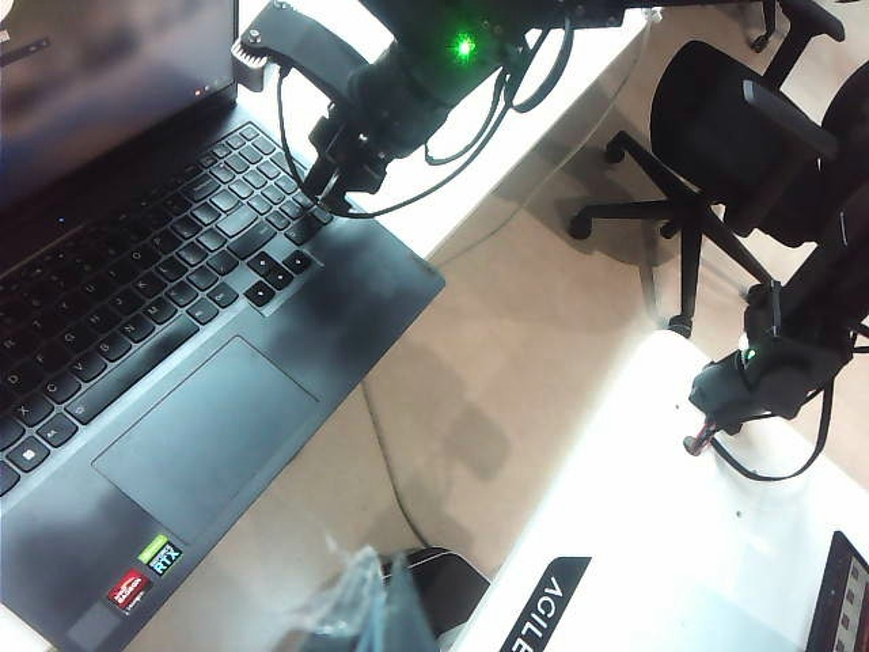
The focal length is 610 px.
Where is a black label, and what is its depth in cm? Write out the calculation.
Location: (535, 625)
Edge pixels: (531, 597), (560, 613)
Size in the image = sqrt((560 - 531)^2 + (613 - 597)^2) = 33 px
True size ≈ 2.5 cm
Depth = focal length * true size / size in the image = 610 * 2.5 / 33 = 46.2 cm
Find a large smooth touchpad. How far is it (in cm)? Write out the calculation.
Location: (185, 461)
Edge pixels: (141, 504), (273, 365)
Size in the image = sqrt((273 - 141)^2 + (504 - 365)^2) = 192 px
True size ≈ 11.8 cm
Depth = focal length * true size / size in the image = 610 * 11.8 / 192 = 37.5 cm
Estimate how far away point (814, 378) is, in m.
0.505
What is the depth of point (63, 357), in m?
0.384
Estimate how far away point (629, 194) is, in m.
1.918
